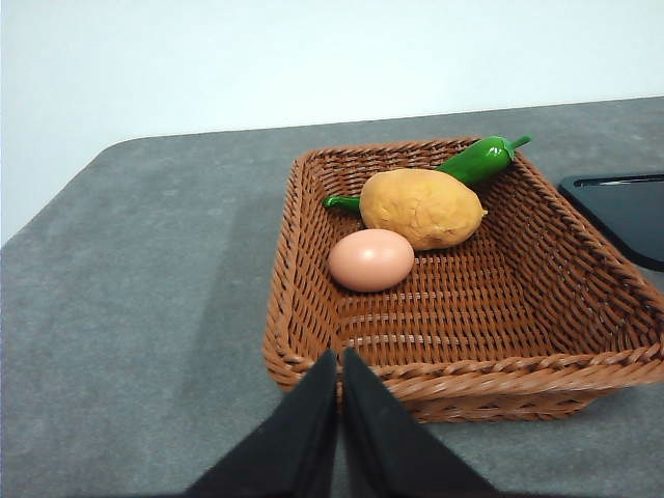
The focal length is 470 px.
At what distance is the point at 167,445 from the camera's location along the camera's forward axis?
24.9 centimetres

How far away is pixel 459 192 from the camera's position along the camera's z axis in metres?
0.346

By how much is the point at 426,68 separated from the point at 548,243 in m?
0.463

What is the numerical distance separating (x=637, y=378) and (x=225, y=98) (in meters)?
0.635

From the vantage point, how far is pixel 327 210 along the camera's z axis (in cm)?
41.4

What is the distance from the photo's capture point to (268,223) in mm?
455

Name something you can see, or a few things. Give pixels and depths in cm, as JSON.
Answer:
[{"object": "pale egg", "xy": [371, 260], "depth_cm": 31.1}, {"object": "green pepper", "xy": [475, 161], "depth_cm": 38.9}]

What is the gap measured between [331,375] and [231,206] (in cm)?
40.8

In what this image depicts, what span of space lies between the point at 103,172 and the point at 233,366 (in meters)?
0.422

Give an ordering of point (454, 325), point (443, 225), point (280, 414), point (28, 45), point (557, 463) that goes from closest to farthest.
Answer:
point (280, 414) → point (557, 463) → point (454, 325) → point (443, 225) → point (28, 45)

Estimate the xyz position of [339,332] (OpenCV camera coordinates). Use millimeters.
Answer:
(0, 53, 302)

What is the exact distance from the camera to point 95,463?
242 mm

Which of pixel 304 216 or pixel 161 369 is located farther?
pixel 304 216

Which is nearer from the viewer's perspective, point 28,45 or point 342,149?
point 342,149

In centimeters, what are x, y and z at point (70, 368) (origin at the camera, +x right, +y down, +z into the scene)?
(-17.1, 7.6, 30.1)

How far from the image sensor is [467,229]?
0.346 metres

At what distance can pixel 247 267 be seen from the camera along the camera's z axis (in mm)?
391

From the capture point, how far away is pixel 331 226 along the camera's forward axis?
402mm
